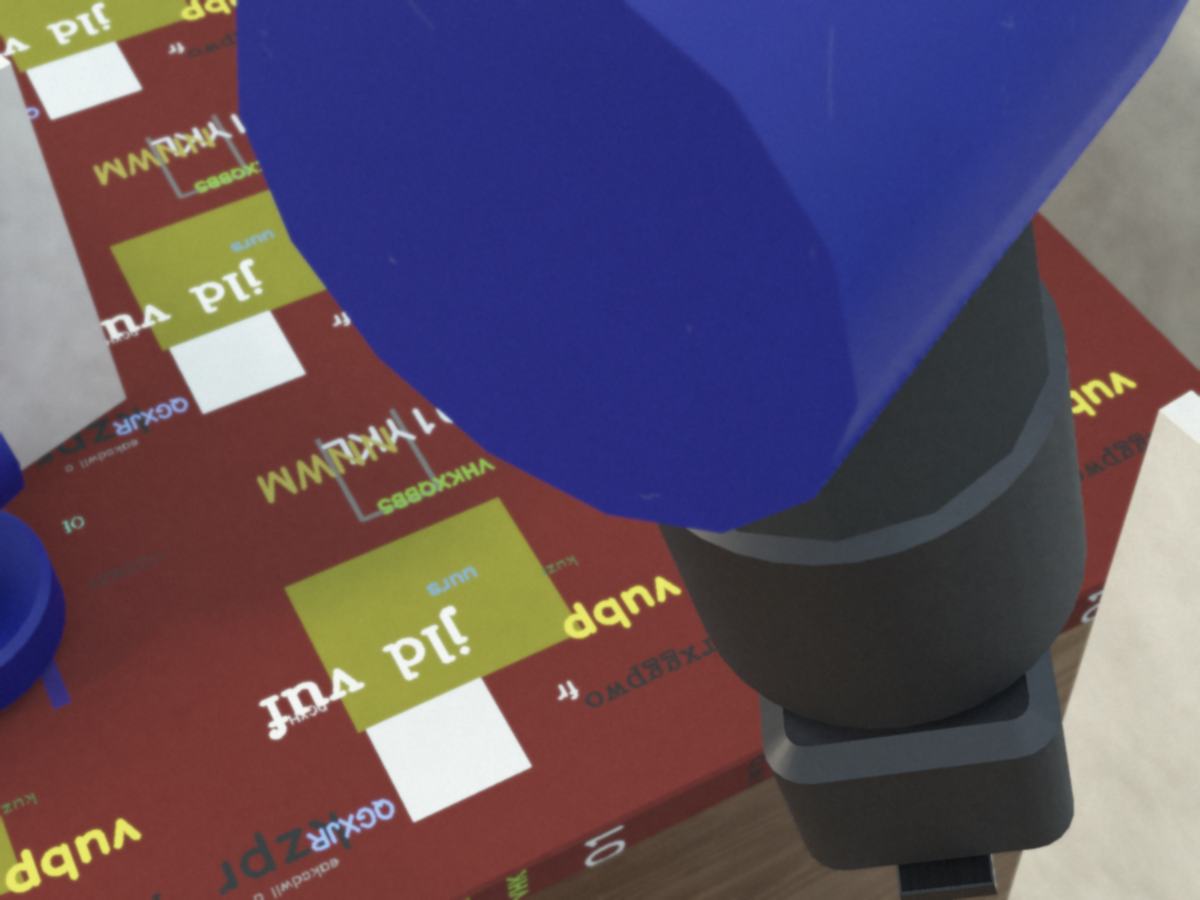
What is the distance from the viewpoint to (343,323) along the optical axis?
3.272 feet

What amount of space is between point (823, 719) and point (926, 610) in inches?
1.63

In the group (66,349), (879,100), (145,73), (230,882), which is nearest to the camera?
(879,100)

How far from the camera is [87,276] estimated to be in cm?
102.7

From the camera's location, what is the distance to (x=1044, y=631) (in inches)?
12.21

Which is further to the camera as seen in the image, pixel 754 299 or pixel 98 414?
pixel 98 414

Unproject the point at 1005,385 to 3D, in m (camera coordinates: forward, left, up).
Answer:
(0.260, -0.057, 0.009)

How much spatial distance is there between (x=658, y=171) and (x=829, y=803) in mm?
171

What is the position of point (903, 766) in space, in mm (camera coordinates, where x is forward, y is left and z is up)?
(318, -52, -55)

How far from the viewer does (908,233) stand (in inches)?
7.57

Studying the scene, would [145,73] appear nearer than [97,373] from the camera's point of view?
No

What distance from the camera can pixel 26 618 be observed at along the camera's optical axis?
836mm

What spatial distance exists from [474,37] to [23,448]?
0.791 meters

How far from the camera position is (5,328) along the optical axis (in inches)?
34.57

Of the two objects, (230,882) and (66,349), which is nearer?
(230,882)

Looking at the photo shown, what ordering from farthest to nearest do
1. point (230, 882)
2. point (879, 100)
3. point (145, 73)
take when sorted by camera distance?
point (145, 73)
point (230, 882)
point (879, 100)

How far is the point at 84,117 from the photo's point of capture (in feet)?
3.657

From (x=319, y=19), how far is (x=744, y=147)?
5.6 cm

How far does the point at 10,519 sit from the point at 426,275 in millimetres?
698

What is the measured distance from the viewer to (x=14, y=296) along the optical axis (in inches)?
34.31

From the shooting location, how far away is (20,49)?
115.9 cm

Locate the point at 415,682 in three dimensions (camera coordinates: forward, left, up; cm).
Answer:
(84.9, 8.5, -10.7)

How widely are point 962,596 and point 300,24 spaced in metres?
0.138
